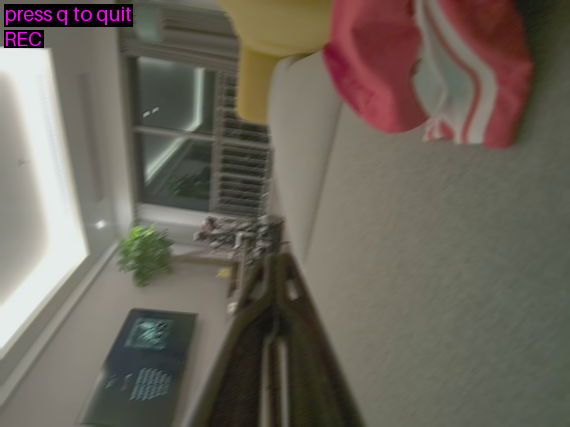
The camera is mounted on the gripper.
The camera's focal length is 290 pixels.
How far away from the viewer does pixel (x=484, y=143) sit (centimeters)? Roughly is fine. 15
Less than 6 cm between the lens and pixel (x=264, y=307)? no
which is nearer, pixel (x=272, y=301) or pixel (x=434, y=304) pixel (x=272, y=301)
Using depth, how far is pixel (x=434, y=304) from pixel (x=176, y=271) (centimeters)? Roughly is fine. 370
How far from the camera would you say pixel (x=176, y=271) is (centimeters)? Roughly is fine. 355
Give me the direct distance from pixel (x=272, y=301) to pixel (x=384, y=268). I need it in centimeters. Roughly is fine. 19
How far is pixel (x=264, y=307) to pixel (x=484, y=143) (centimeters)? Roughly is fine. 15
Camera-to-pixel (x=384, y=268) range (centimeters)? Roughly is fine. 25
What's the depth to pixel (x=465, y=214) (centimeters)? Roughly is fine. 17
